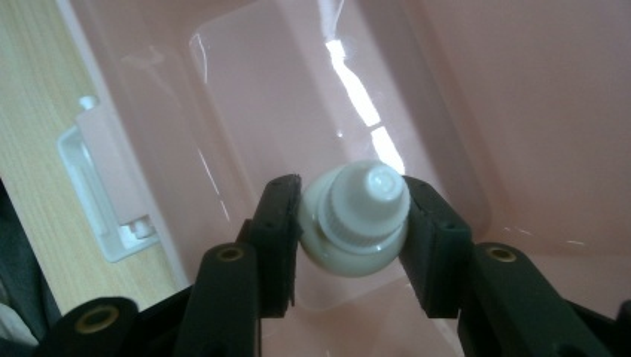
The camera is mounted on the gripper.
Would you mind estimating how wide the small white bottle is in meters?
Answer:
0.028 m
the depth at the small white bottle in meters?
Answer:
0.075 m
